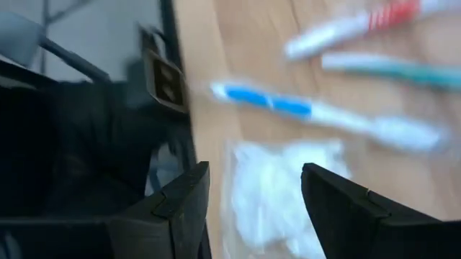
the blue toothbrush located at (316, 111) forward offset from the gripper tips along the approach axis (inches) = 2.4
Up/down to aim the jaws at the blue toothbrush located at (316, 111) (camera frame) = up
the blue toothbrush located at (316, 111) left-right offset from the jaws (inches) = right: 1.9
